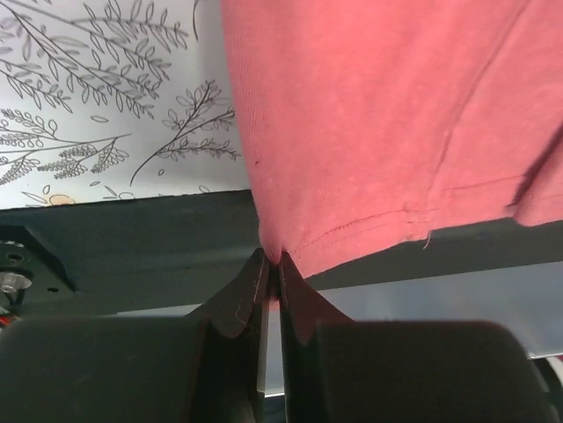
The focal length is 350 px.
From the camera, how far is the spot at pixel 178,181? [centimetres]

15.8 cm

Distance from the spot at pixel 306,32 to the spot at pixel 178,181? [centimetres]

8.4 cm

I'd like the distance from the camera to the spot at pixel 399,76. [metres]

0.132 m

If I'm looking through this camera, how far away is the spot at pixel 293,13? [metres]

0.108 m

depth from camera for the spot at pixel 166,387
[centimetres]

3.0 cm

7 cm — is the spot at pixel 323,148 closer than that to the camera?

no

